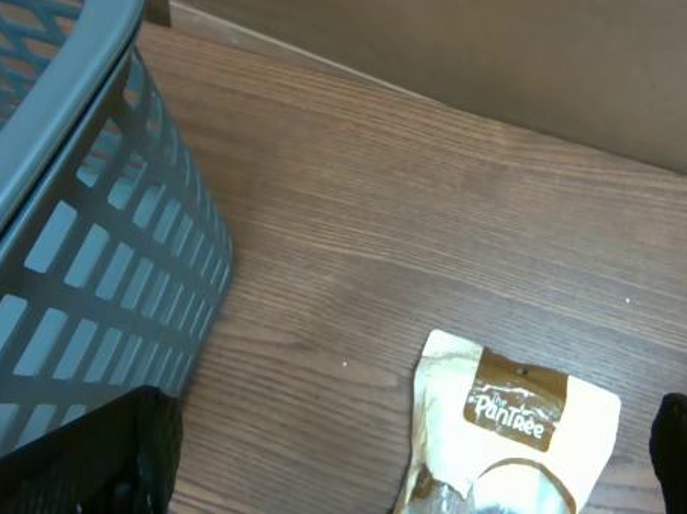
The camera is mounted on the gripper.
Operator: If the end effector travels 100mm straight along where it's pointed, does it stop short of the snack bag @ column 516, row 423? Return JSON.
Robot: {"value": true}
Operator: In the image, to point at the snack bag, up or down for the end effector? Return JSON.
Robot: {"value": "down"}
